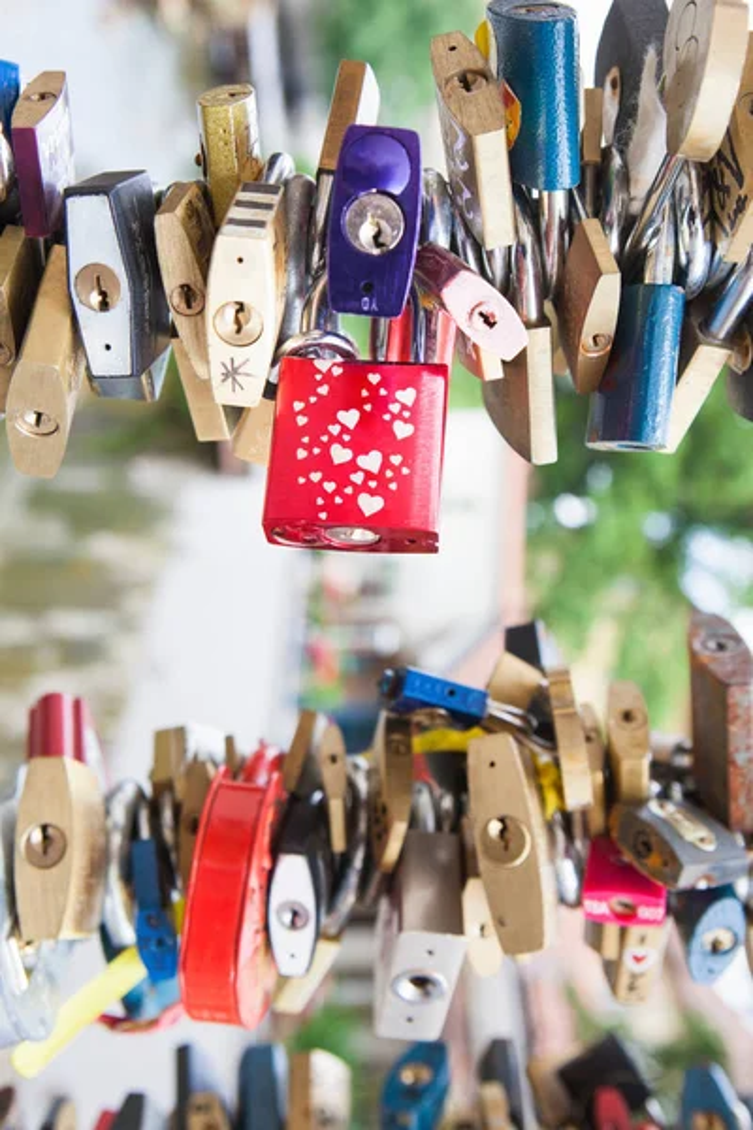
[request] The engraved padlock near (356, 449) less wide than 0.8 inches?
[reply] nope
[request] Give the depth of the blue padlock near (642, 358) relative to the camera. Use inches. Round it. Number only.
[reply] 16
